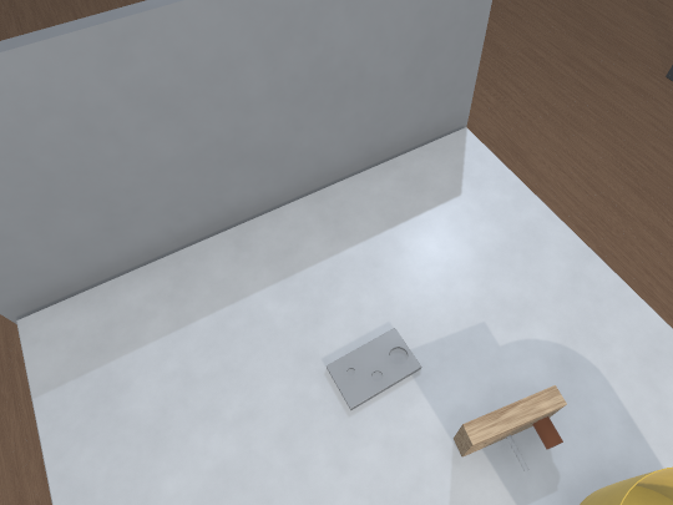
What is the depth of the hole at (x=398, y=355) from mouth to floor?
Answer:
0.006 m
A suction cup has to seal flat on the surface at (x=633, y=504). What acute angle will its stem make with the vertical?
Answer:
0 deg
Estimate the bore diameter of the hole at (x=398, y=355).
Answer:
0.026 m
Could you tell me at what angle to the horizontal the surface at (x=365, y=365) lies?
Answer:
0 deg
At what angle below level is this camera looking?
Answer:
54 deg
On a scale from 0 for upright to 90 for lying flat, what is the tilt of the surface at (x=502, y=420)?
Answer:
90 deg
